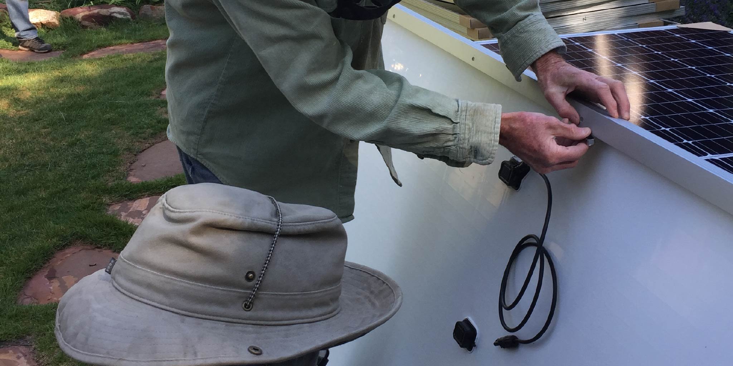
- the stone rock at pixel (64, 273) vs the black cable at pixel (503, 291) depth delta: 0.75 meters
- the point at (426, 228)/the point at (193, 109) closer to camera: The point at (193, 109)
- distance from the black cable at pixel (503, 291) to the point at (729, 106): 0.36 meters
- lens-to-point at (582, 270) distance: 1.10 meters
- est. distance the stone rock at pixel (64, 273) to the point at (582, 270): 1.24 meters
- the point at (729, 106) depth from viewpoint: 1.15 meters
